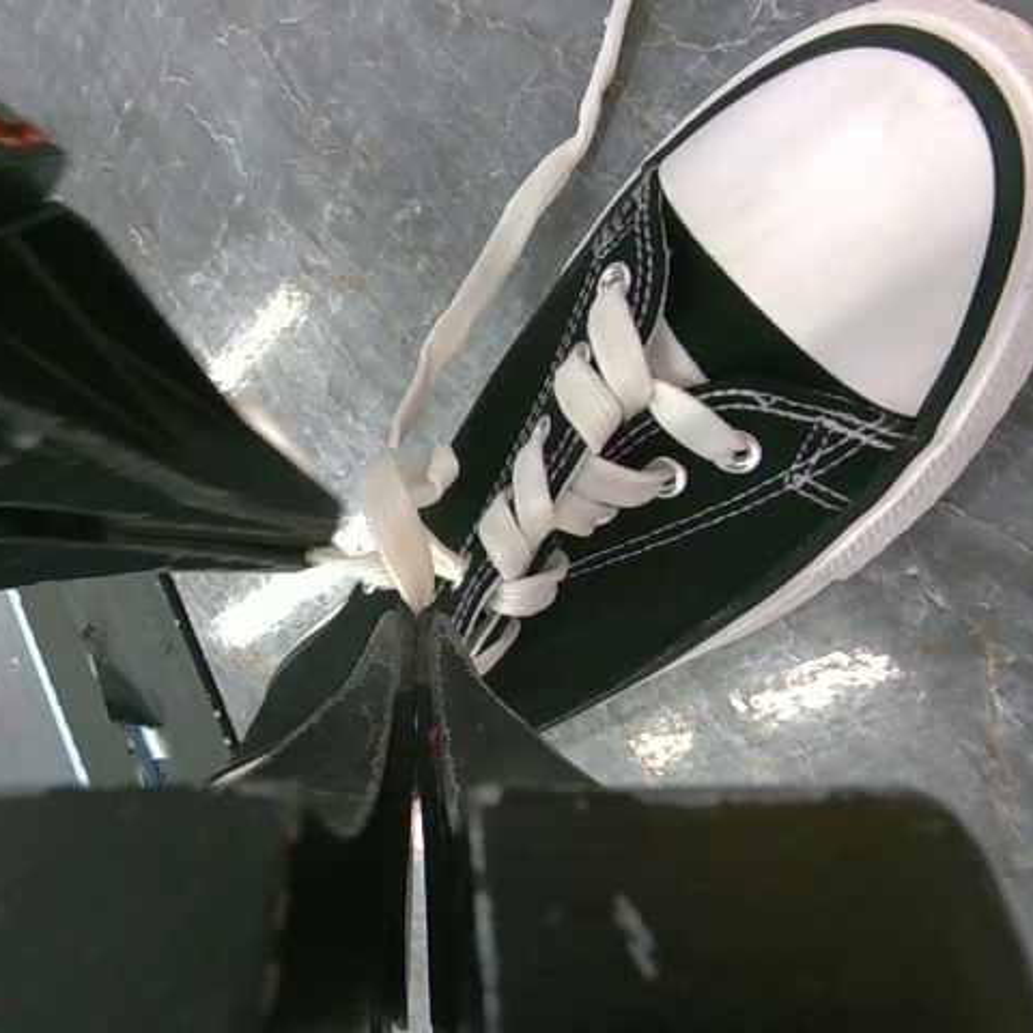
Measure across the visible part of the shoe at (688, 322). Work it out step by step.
Actual size ≈ 12.1 cm
Edges: (504, 220), (957, 472)
Apparent size = √((957 - 504)² + (472 - 220)²) = 518 px
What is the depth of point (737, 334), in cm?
15.6
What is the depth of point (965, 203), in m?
0.134
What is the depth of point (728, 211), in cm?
15.2
